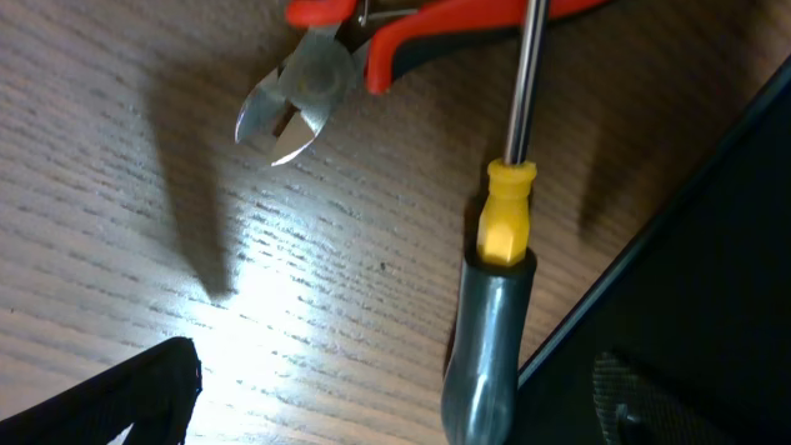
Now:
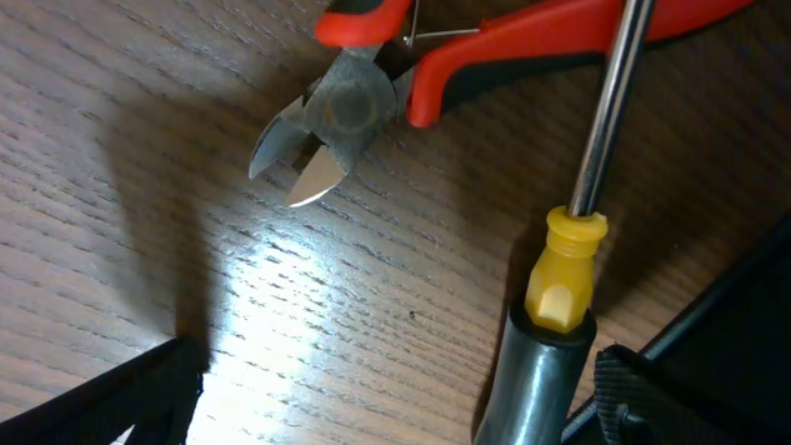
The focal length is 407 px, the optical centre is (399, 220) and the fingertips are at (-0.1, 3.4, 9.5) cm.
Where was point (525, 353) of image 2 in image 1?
[479, 291]
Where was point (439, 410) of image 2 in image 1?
[412, 357]
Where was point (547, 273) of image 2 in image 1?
[491, 215]
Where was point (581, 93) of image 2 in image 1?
[510, 63]
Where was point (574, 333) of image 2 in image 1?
[517, 266]
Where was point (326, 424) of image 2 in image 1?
[312, 373]
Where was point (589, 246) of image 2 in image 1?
[523, 189]
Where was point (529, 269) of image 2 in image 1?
[477, 217]
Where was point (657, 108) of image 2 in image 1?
[578, 76]
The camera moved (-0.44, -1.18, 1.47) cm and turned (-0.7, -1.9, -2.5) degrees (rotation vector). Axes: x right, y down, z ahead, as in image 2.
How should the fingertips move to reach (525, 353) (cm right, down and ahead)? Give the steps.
In image 1: (479, 291)
Lens distortion: small
Corrected for the turn = (479, 291) rotated by (0.7, 1.9, 2.5) degrees = (490, 290)
Parallax in y = 290 - 353 = -63 px
Pixels from centre = 290 - 220 = 70 px
Depth = (focal length × move down - pixels from centre × move ahead) / parallax = (407 × (-1.18) - 70 × 1.47) / (-63) = (-480.26 - 102.9) / (-63) = -583.16 / (-63) = 9.3 cm
Right of the camera = (x - centre x) × depth / focal length = (525 - 399) × 9.3 / 407 = 2.9 cm
Down from the camera = (y - centre y) × depth / focal length = (353 - 220) × 9.3 / 407 = 3.0 cm
Offset = (right, down, depth) - fingertips = (2.9, 3.0, 9.3) - (-0.1, 3.4, 9.5) = (3.0, -0.4, -0.2) cm
Would closing now pinch that exact spot? maybe
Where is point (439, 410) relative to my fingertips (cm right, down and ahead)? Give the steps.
In image 1: (412, 357)
Lens distortion: small
Corrected for the turn = (412, 357) rotated by (0.7, 1.9, 2.5) degrees = (420, 352)
Parallax in y = 352 - 410 = -58 px
Pixels from centre = 352 - 220 = 132 px
Depth = (focal length × move down - pixels from centre × move ahead) / parallax = (407 × (-1.18) - 132 × 1.47) / (-58) = (-480.26 - 194.04) / (-58) = -674.3 / (-58) = 11.6 cm
Right of the camera = (x - centre x) × depth / focal length = (439 - 399) × 11.6 / 407 = 1.1 cm
Down from the camera = (y - centre y) × depth / focal length = (410 - 220) × 11.6 / 407 = 5.4 cm
Offset = (right, down, depth) - fingertips = (1.1, 5.4, 11.6) - (-0.1, 3.4, 9.5) = (1.2, 2.0, 2.1) cm
Would closing now pinch that exact spot? no
